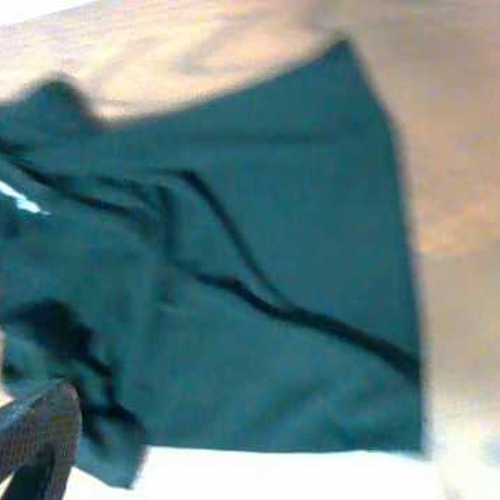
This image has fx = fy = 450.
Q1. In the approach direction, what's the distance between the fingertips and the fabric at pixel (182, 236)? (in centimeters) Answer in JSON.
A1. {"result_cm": 35.3}

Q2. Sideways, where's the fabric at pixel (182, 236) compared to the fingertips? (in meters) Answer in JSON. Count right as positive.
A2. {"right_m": -0.120}

